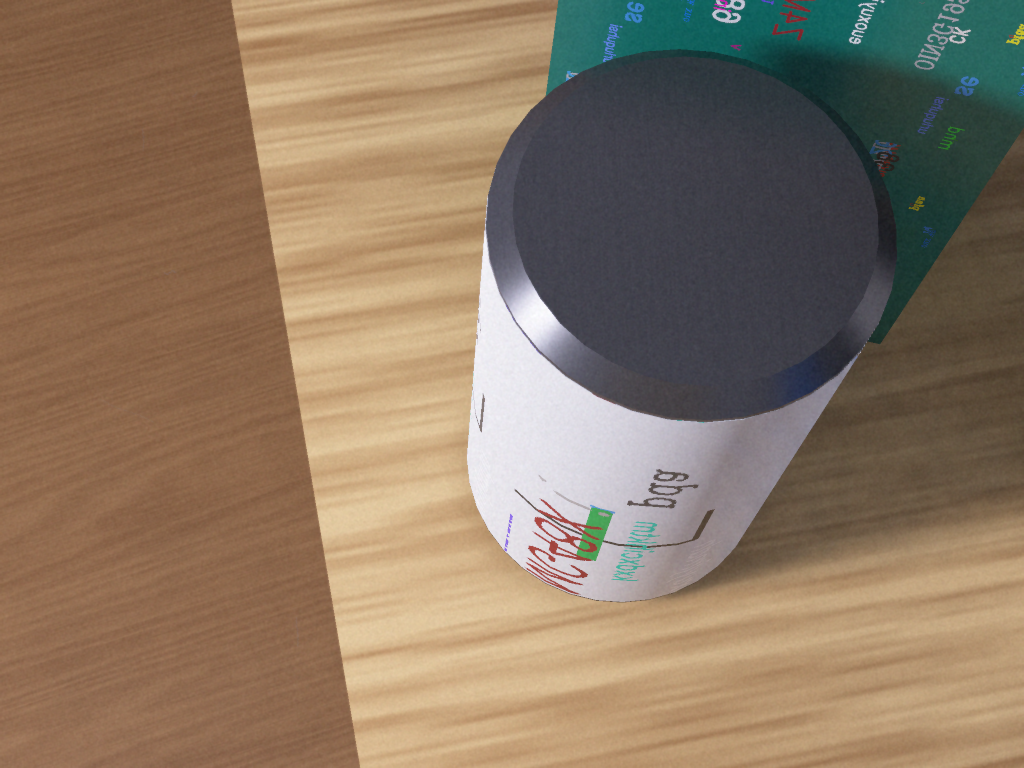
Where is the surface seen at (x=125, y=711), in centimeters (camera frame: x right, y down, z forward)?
(-23.8, 20.1, 101.5)

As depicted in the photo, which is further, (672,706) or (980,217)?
(980,217)

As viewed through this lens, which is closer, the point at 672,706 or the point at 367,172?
the point at 672,706

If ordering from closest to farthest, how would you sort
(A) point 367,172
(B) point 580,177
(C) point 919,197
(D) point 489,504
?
(B) point 580,177
(C) point 919,197
(D) point 489,504
(A) point 367,172

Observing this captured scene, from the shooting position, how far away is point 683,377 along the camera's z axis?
0.249m

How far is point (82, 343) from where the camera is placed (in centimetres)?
110.2

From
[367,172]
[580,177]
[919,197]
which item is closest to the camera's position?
[580,177]

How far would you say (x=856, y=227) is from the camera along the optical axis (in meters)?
0.260

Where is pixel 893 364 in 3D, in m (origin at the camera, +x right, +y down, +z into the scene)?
(0.089, -0.005, 0.386)

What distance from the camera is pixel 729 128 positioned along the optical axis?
0.266m

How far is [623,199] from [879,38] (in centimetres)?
5.7

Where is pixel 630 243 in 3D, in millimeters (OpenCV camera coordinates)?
(18, -22, 257)

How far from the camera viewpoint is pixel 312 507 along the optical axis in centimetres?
106.9

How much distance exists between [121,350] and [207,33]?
0.253 metres

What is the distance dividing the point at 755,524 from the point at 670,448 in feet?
0.366

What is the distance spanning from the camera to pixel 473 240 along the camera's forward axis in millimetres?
392

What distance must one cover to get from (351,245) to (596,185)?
0.456ft

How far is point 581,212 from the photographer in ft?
0.849

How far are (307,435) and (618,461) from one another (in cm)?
11.7

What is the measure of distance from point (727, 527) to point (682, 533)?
0.046ft

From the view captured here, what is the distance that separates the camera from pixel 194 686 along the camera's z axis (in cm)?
102.2

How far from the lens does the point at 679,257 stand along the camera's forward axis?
257 mm

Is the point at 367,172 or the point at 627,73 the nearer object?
the point at 627,73
